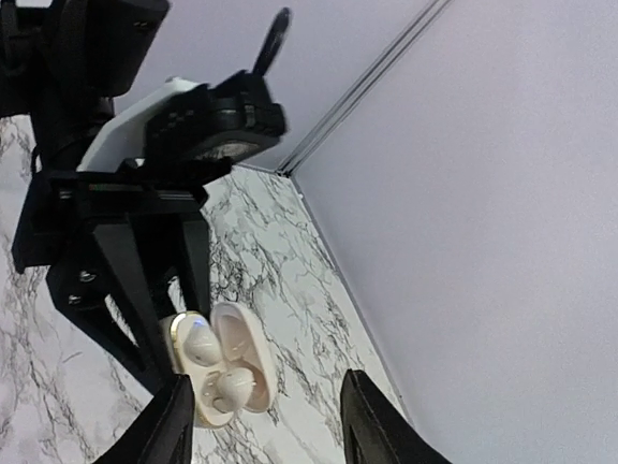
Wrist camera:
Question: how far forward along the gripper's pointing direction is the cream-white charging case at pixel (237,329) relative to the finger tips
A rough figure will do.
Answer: About 54 millimeters, forward only.

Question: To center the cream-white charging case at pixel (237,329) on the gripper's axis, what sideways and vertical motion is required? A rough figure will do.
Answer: Shift 13 millimeters left and 30 millimeters down.

